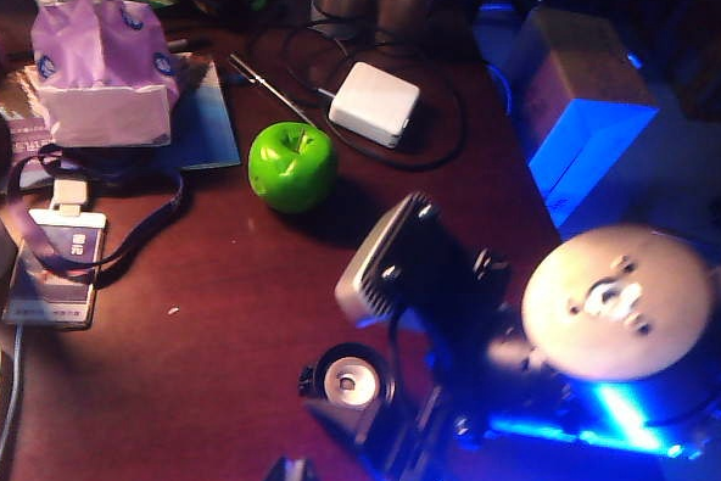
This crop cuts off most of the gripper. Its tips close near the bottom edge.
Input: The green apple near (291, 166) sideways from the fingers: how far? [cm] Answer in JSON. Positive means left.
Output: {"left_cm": 4.1}
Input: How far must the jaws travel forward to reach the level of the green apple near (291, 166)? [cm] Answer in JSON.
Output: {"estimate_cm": 37.5}
